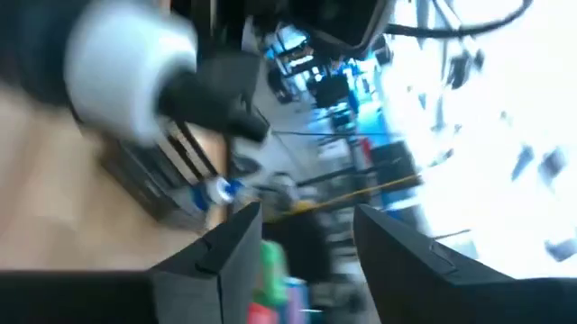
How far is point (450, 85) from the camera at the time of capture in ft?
10.108

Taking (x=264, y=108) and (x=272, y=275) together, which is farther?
(x=264, y=108)

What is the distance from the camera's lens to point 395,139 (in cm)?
330.1

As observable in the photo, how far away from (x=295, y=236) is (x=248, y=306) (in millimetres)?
2492

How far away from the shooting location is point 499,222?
253.4cm

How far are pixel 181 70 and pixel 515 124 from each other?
3318mm

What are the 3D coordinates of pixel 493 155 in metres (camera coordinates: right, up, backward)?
(1.923, 0.081, -2.693)

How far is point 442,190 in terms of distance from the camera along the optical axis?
2.832 m

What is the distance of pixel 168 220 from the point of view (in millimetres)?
366

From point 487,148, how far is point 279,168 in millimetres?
2240

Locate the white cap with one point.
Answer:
(126, 81)

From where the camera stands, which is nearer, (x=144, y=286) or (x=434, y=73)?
(x=144, y=286)

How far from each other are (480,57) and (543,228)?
1.738 m

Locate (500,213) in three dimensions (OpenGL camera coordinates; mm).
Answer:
(1885, -439, -2550)

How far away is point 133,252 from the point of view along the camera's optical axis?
1.059ft

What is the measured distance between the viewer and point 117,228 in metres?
0.312

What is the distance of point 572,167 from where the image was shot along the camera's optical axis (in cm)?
238.0

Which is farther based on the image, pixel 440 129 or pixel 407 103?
pixel 407 103
